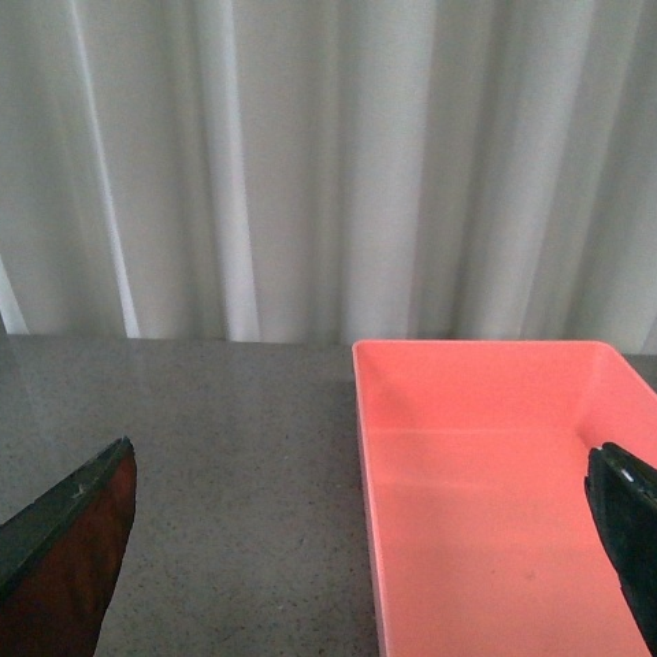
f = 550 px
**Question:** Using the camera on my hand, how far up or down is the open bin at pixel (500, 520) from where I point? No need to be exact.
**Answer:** down: 0.28 m

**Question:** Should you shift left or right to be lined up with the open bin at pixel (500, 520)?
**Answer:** right

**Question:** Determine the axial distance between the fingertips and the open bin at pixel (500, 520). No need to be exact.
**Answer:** approx. 0.23 m

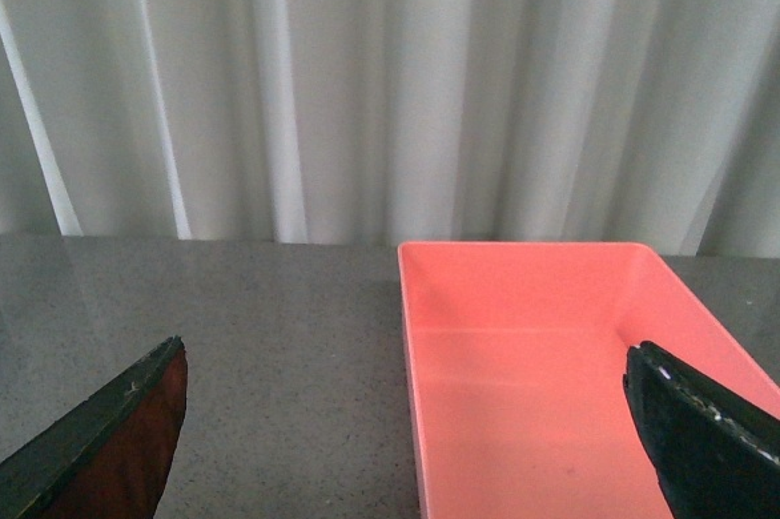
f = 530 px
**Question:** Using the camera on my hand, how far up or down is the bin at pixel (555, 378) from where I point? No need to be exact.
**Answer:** down: 0.28 m

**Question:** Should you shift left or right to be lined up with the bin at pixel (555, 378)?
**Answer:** right

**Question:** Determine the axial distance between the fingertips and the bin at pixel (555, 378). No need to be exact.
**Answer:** approx. 0.28 m

